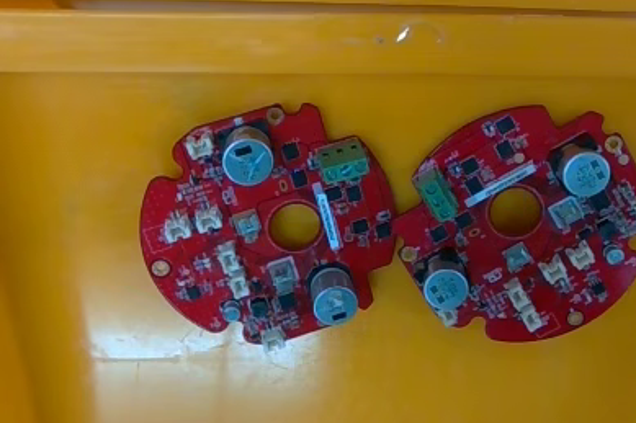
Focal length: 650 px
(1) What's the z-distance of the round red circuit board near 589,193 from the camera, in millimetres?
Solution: Depth: 216 millimetres.
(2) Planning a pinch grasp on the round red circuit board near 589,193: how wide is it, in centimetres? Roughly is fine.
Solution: Maybe 9 centimetres.
